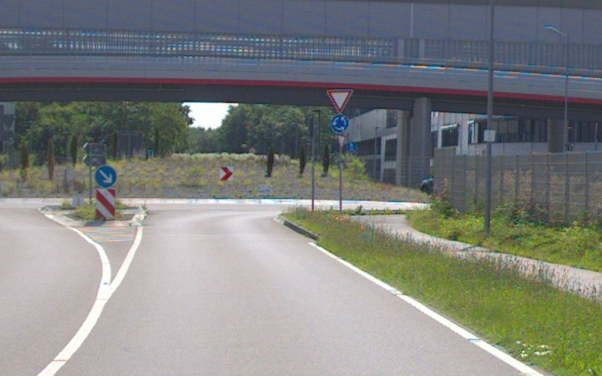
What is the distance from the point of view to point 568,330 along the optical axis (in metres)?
22.5

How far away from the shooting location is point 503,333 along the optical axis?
76.8 ft

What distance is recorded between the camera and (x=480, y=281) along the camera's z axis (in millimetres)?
31118

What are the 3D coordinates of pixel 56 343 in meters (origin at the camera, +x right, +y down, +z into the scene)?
(-2.14, 1.36, 22.60)

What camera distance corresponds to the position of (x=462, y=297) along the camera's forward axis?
28693mm

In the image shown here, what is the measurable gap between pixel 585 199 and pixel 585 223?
0.64m

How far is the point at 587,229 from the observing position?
158 feet

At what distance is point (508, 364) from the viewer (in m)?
19.8

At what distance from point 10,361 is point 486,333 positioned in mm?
5100

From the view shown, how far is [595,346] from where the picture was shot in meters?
20.2

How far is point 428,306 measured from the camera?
1121 inches

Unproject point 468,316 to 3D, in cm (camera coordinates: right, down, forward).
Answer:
(169, 129, 2588)

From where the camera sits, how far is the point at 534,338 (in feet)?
72.1

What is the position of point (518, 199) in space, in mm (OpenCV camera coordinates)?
(5340, 299, 62777)
